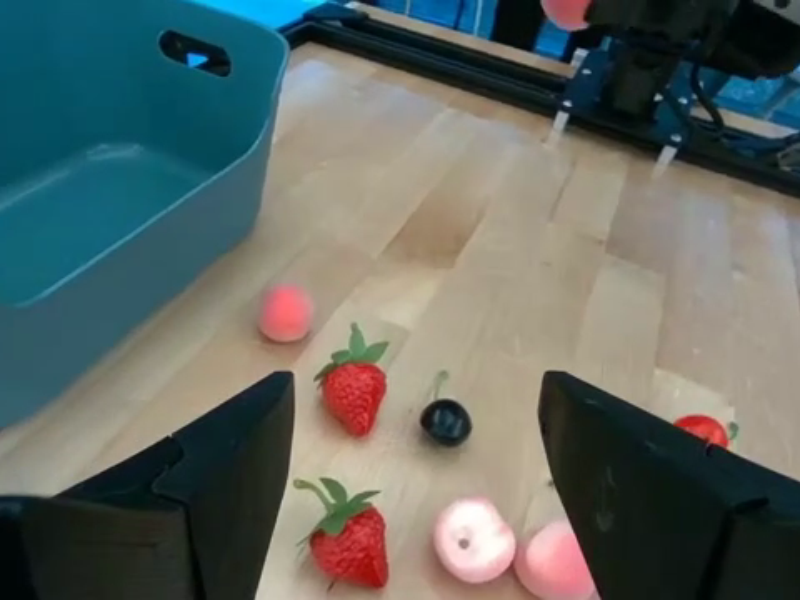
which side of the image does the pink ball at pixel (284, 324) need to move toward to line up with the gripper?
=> right
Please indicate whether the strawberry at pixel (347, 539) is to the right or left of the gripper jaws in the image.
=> left
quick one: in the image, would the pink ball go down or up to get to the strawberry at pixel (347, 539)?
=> down
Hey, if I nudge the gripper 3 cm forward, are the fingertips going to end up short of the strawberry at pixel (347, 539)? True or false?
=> true
